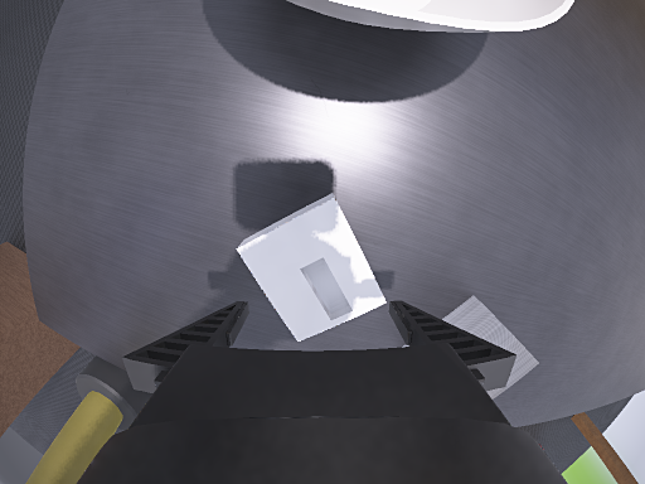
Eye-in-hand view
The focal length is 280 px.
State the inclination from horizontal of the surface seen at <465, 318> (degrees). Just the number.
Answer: 90
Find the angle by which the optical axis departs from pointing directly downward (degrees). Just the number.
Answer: 17
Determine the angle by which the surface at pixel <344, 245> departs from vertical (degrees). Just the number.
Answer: 90
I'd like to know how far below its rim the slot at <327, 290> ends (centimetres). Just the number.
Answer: 0.8
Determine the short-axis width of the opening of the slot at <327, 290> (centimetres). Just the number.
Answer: 1.5
